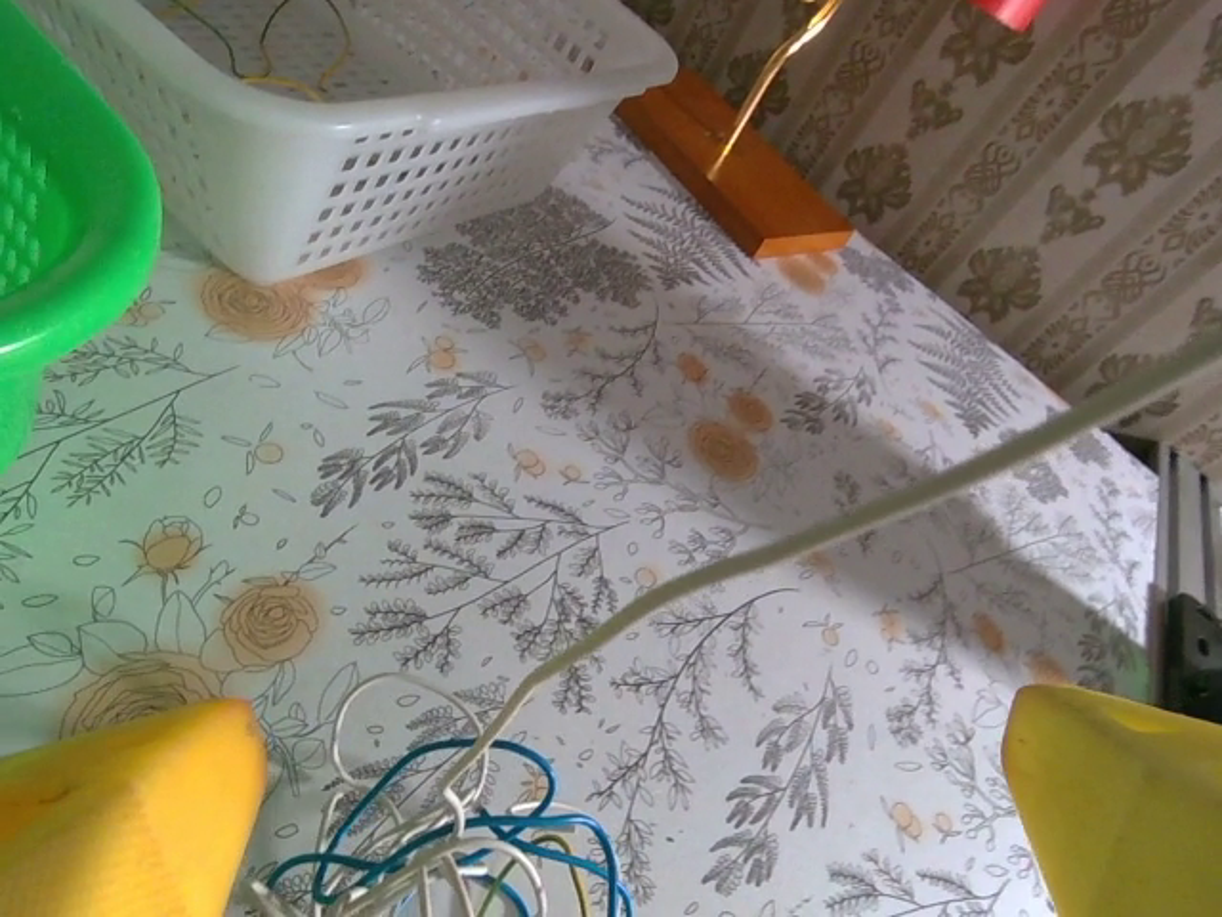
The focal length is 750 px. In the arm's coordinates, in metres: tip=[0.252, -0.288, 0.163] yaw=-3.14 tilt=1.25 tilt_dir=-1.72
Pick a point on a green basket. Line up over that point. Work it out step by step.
Green basket: pixel (79, 182)
Spot straight below the gripper: below the picture
Error right in the picture ≈ -0.127 m
Error up in the picture ≈ 0.134 m
Picture right, in the arm's axes = (cos(yaw), sin(yaw)) = (cos(-3.14), sin(-3.14)) = (-1.000, -0.002)
Picture up, in the arm's axes = (-sin(yaw), cos(yaw)) = (0.002, -1.000)
Move = error right · picture right + error up · picture up = -0.127 · (-1.000, -0.002) + 0.134 · (0.002, -1.000) = (0.127, -0.134) m
Target = tip + move = (0.252, -0.288) + (0.127, -0.134) = (0.379, -0.422) m
Length of the move = √(0.127² + (-0.134)²) = 0.185 m
Lined up before moving (within 0.02 m)? 0.185 ≥ 0.02, so no
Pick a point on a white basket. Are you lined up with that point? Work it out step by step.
White basket: pixel (461, 106)
Spot straight below the gripper: below the picture
Error right in the picture ≈ -0.049 m
Error up in the picture ≈ 0.223 m
Picture right, in the arm's axes = (cos(yaw), sin(yaw)) = (cos(-3.14), sin(-3.14)) = (-1.000, -0.002)
Picture up, in the arm's axes = (-sin(yaw), cos(yaw)) = (0.002, -1.000)
Move = error right · picture right + error up · picture up = -0.049 · (-1.000, -0.002) + 0.223 · (0.002, -1.000) = (0.049, -0.223) m
Target = tip + move = (0.252, -0.288) + (0.049, -0.223) = (0.301, -0.511) m
Length of the move = √(0.049² + (-0.223)²) = 0.228 m
Lined up (within 0.02 m)? 0.228 ≥ 0.02, so no
